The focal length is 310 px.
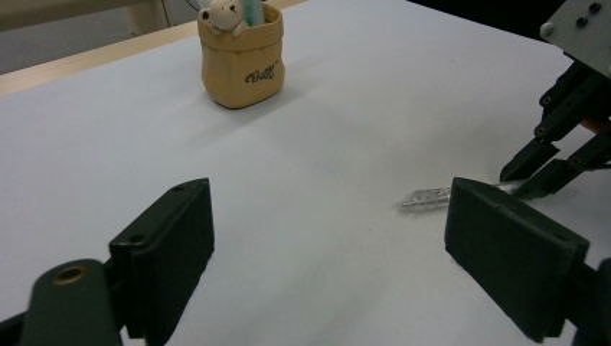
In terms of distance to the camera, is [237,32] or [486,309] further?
[237,32]

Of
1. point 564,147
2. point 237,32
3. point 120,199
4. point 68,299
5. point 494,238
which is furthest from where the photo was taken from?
point 564,147

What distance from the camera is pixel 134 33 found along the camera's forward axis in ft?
6.395

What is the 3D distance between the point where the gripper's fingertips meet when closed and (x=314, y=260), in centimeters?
10.2

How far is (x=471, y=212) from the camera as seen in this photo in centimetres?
8.6

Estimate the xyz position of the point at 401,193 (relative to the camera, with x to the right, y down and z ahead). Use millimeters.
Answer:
(75, 16, 246)

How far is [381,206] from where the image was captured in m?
0.236

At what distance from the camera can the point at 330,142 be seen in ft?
0.936

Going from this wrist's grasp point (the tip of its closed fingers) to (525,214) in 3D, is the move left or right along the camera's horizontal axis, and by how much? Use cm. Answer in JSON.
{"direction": "right", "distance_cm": 4.3}

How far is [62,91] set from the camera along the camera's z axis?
1.061ft

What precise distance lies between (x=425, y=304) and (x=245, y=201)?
0.455ft

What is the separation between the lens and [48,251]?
0.649ft

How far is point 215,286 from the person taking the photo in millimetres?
188

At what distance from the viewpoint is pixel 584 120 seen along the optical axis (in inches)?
8.79

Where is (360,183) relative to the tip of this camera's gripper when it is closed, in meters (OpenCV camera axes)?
(0.035, 0.001, 0.138)

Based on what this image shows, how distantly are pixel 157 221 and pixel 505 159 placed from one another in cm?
29.9

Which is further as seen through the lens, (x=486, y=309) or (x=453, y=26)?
(x=453, y=26)

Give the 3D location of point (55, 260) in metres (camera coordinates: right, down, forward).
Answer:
(-0.157, 0.055, 0.195)

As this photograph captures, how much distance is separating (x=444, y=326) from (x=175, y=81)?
1.111 feet

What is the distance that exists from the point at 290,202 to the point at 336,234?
1.67 inches

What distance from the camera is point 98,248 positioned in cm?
20.1

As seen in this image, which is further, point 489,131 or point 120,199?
point 489,131

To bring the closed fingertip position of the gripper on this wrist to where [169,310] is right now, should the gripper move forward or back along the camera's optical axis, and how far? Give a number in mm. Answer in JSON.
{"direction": "back", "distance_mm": 43}

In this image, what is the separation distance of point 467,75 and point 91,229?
1.365 feet

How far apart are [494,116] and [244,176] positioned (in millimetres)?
266

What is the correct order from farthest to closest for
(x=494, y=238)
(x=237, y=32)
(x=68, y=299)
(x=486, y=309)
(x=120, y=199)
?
(x=237, y=32), (x=120, y=199), (x=486, y=309), (x=494, y=238), (x=68, y=299)

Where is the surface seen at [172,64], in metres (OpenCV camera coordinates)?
(-0.160, -0.131, 0.373)
